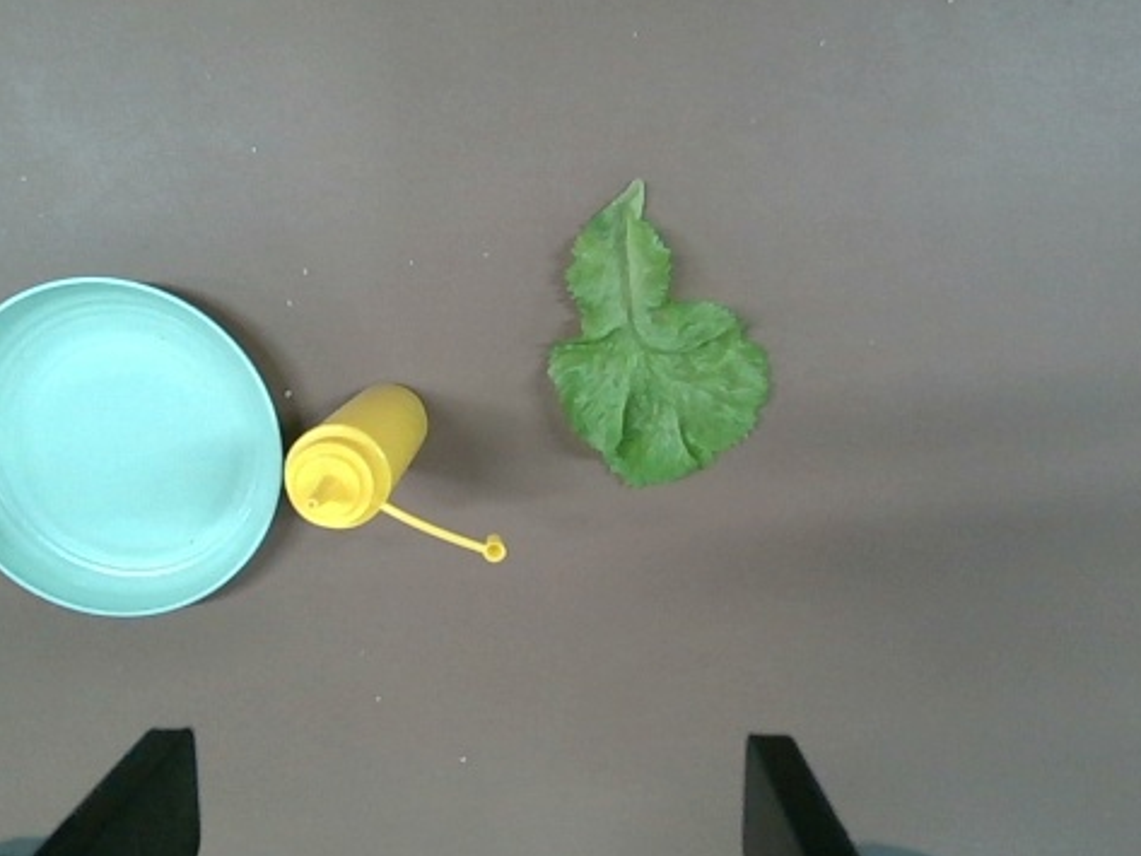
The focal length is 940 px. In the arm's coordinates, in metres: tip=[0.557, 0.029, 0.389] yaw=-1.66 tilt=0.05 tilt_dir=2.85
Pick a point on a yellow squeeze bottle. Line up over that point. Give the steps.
Yellow squeeze bottle: at (355, 456)
Spot straight below the gripper: (523, 411)
Error right in the picture ≈ -0.069 m
Error up in the picture ≈ 0.004 m
Picture right, in the arm's axes = (cos(yaw), sin(yaw)) = (cos(-1.66), sin(-1.66)) = (-0.089, -0.996)
Picture up, in the arm's axes = (-sin(yaw), cos(yaw)) = (0.996, -0.089)
Move = error right × picture right + error up × picture up = -0.069 × (-0.089, -0.996) + 0.004 × (0.996, -0.089) = (0.010, 0.068) m
Target = tip + move = (0.557, 0.029) + (0.010, 0.068) = (0.567, 0.097) m
Distance to move = √(0.010² + 0.068²) = 0.069 m
Lined up before moving (within 0.02 m)? 0.069 ≥ 0.02, so no
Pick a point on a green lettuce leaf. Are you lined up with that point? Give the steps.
Green lettuce leaf: at (654, 350)
Spot straight below the gripper: (523, 411)
Error right in the picture ≈ 0.075 m
Error up in the picture ≈ 0.037 m
Picture right, in the arm's axes = (cos(yaw), sin(yaw)) = (cos(-1.66), sin(-1.66)) = (-0.089, -0.996)
Picture up, in the arm's axes = (-sin(yaw), cos(yaw)) = (0.996, -0.089)
Move = error right × picture right + error up × picture up = 0.075 × (-0.089, -0.996) + 0.037 × (0.996, -0.089) = (0.030, -0.078) m
Target = tip + move = (0.557, 0.029) + (0.030, -0.078) = (0.587, -0.049) m
Distance to move = √(0.030² + (-0.078)²) = 0.084 m
Lined up (within 0.02 m)? 0.084 ≥ 0.02, so no
